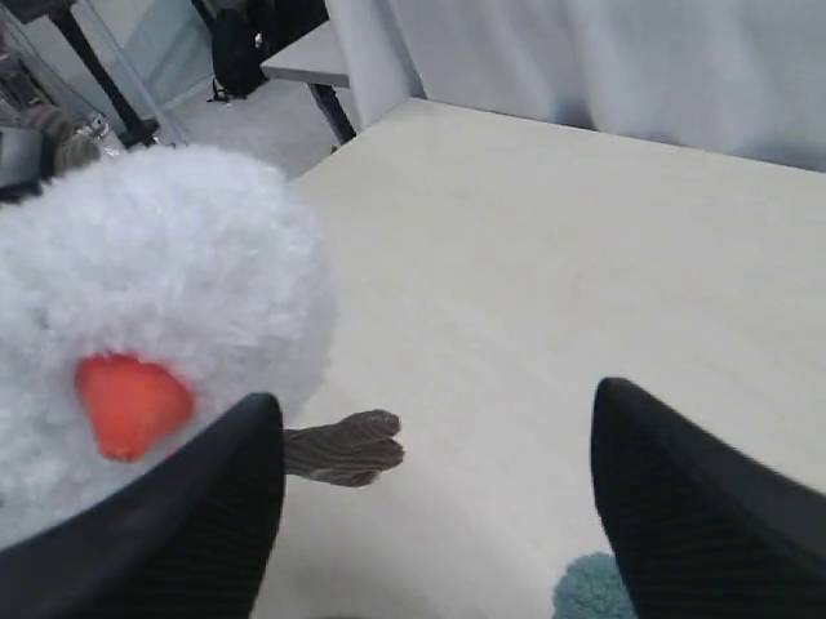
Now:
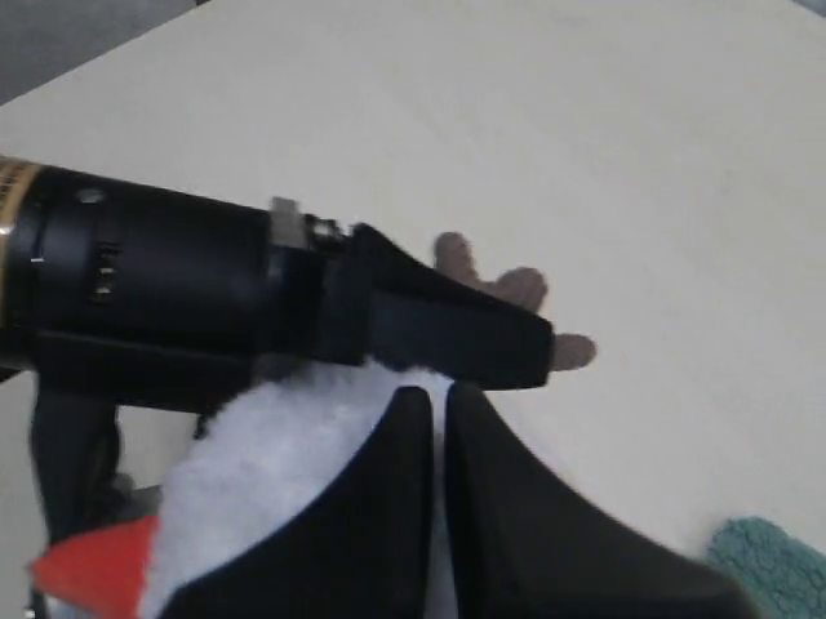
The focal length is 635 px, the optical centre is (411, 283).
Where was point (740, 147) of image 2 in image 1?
[581, 253]
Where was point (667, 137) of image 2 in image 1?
[525, 260]
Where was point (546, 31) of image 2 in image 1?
[431, 208]
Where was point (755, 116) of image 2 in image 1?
[592, 227]
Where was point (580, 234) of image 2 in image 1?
[459, 352]
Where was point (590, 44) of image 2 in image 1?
[464, 208]
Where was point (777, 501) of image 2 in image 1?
hidden
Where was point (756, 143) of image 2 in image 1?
[594, 247]
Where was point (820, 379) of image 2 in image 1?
hidden
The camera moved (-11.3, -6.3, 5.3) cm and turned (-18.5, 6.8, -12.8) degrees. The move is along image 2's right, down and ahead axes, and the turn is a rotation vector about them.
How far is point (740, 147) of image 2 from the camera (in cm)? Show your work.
In image 1: (581, 253)
Lens distortion: small
With the camera's turn undone = (581, 253) rotated by (18.5, -6.8, 12.8) degrees = (536, 75)
Shift in x = 536 - 740 = -204 px
Pixels from centre = 536 - 411 = 125 px
Depth = (focal length × move right - pixels from centre × move ahead) / shift = (635 × (-11.3) - 125 × 5.3) / (-204) = (-7175.5 - 662.5) / (-204) = -7838 / (-204) = 38.4 cm
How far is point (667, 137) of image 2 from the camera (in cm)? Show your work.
In image 1: (525, 260)
Lens distortion: small
With the camera's turn undone = (525, 260) rotated by (18.5, -6.8, 12.8) degrees = (479, 68)
Shift in x = 479 - 667 = -188 px
Pixels from centre = 479 - 411 = 68 px
Depth = (focal length × move right - pixels from centre × move ahead) / shift = (635 × (-11.3) - 68 × 5.3) / (-188) = (-7175.5 - 360.4) / (-188) = -7535.9 / (-188) = 40.1 cm
